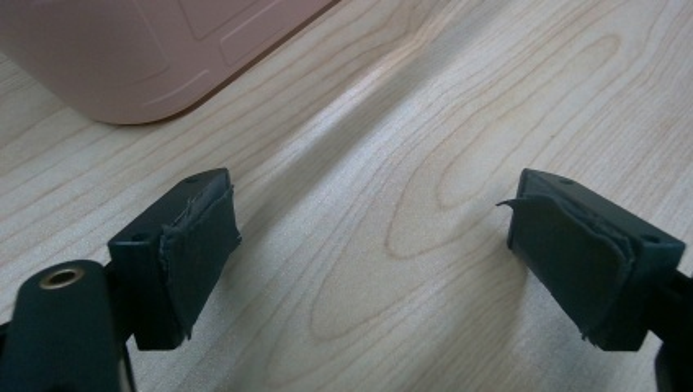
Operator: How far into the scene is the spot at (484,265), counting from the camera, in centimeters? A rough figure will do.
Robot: 10 centimeters
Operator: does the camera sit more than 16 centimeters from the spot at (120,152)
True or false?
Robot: false
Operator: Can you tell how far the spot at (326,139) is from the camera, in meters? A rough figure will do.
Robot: 0.11 meters
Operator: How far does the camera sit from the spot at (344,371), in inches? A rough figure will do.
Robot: 3 inches
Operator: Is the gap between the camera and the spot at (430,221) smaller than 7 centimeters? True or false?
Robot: false
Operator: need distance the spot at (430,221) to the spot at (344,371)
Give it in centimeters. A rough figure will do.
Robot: 5 centimeters
